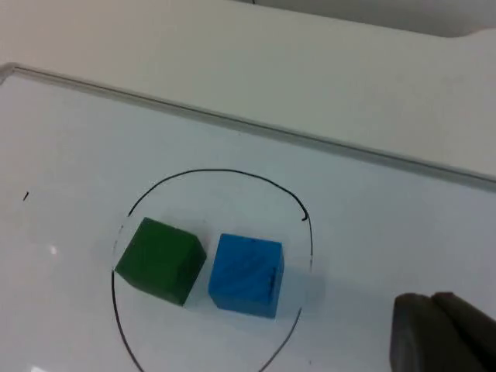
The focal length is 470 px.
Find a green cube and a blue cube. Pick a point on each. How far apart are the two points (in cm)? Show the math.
Green cube: pixel (161, 260), depth ≈ 36.8 cm
Blue cube: pixel (246, 274), depth ≈ 35.4 cm
Offset across the image ≈ 6.6 cm
Depth offset = 36.8 - 35.4 = 1.4 cm
Distance = sqrt(offset across the image^2 + depth offset^2) = sqrt(6.6^2 + 1.4^2) = 6.7 cm
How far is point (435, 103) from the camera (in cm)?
48.0
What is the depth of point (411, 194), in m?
0.430
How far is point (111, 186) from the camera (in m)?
0.465
